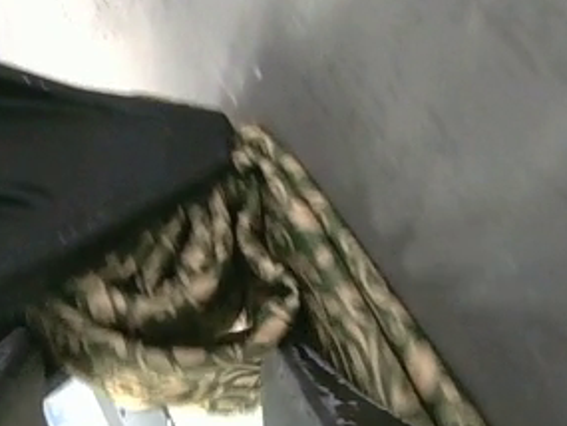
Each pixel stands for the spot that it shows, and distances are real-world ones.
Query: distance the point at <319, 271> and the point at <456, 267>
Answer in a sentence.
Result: A straight line from the point at <319, 271> to the point at <456, 267> would be 2.9 centimetres long.
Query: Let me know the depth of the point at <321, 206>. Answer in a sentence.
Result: From where the picture was taken, the point at <321, 206> is about 12.8 centimetres away.
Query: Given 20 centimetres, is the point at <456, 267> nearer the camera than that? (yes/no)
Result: Yes.
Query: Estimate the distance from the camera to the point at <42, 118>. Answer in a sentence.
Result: Relative to the camera, the point at <42, 118> sits at a depth of 13.1 centimetres.
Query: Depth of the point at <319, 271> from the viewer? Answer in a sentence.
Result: In camera coordinates, the point at <319, 271> has a depth of 12.8 centimetres.
